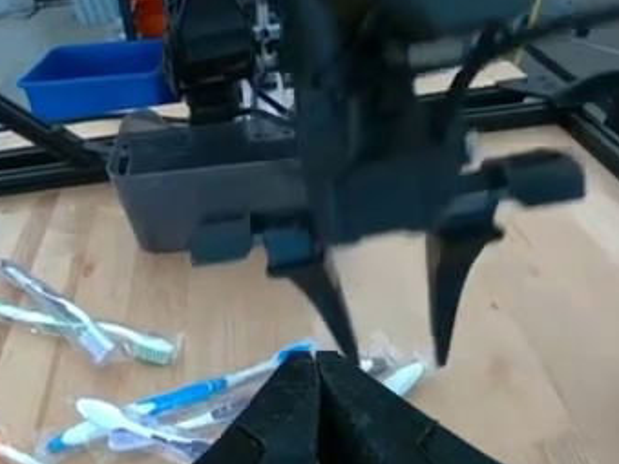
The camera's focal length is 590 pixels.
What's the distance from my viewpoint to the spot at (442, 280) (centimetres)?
29.0

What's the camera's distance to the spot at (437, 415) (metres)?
0.359

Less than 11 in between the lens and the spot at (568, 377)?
No.

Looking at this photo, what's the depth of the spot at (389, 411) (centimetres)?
7.7

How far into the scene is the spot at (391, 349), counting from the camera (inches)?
16.0

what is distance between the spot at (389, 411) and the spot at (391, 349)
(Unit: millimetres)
337

